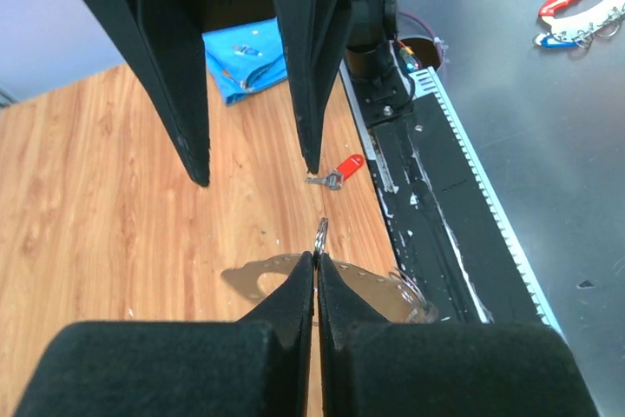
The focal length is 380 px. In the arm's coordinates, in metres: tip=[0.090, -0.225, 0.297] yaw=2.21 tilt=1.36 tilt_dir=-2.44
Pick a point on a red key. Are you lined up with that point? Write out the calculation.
Red key: at (352, 164)
Spot straight below the gripper: (394, 352)
Gap right in the image ~ -0.037 m
Gap up in the image ~ 0.239 m
Image right, in the arm's axes = (cos(yaw), sin(yaw)) = (cos(2.21), sin(2.21)) = (-0.597, 0.803)
Image up, in the arm's axes = (-sin(yaw), cos(yaw)) = (-0.803, -0.597)
Move = gap right * image right + gap up * image up = -0.037 * (-0.597, 0.803) + 0.239 * (-0.803, -0.597) = (-0.170, -0.172) m
Target = tip + move = (0.090, -0.225) + (-0.170, -0.172) = (-0.080, -0.397) m
Length of the move = sqrt((-0.170)**2 + (-0.172)**2) = 0.242 m
Lined up (within 0.02 m)? 0.242 >= 0.02, so no
